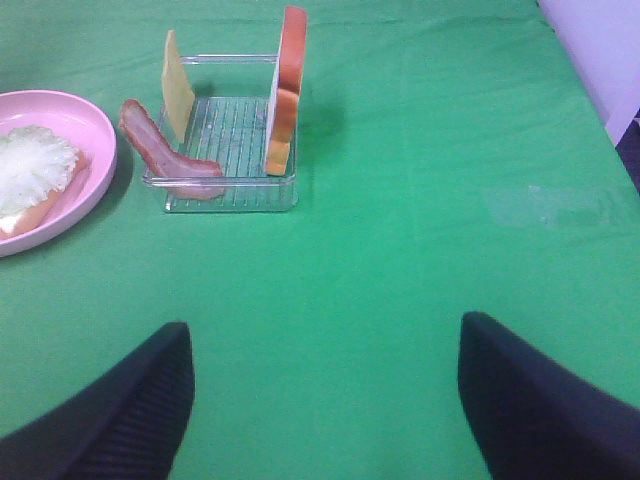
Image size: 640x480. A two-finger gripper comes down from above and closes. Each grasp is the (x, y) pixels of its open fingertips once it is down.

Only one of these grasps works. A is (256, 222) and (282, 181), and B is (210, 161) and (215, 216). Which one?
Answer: B

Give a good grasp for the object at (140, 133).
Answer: [[204, 214], [227, 170]]

